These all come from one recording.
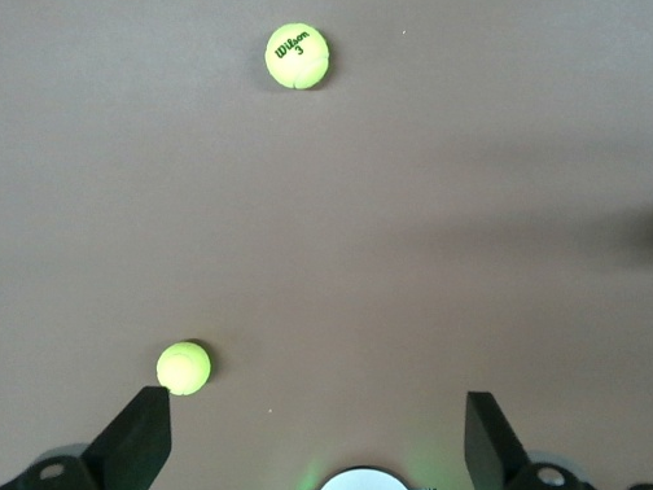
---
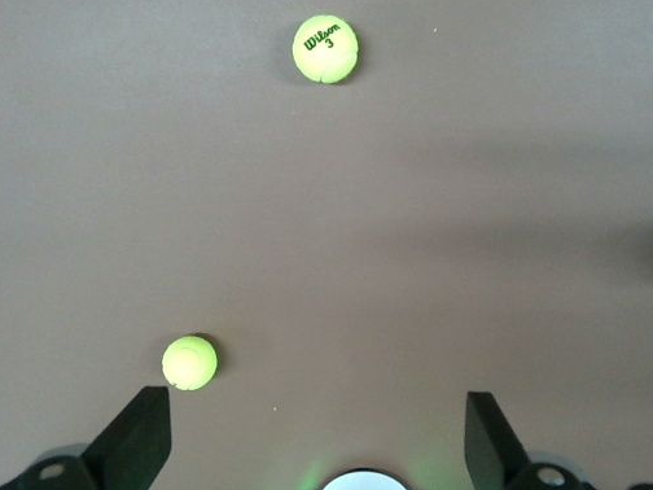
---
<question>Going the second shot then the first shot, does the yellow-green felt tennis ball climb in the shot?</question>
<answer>No</answer>
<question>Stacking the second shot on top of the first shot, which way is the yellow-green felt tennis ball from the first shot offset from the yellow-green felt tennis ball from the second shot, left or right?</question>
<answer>Left</answer>
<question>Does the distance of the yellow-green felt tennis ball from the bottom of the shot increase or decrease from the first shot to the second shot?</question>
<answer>Increase</answer>
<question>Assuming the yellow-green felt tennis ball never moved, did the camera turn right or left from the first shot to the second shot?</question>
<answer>Left</answer>
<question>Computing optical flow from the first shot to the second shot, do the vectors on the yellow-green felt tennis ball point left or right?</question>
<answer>Right</answer>
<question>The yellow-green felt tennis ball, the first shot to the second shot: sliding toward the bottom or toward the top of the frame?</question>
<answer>Toward the top</answer>
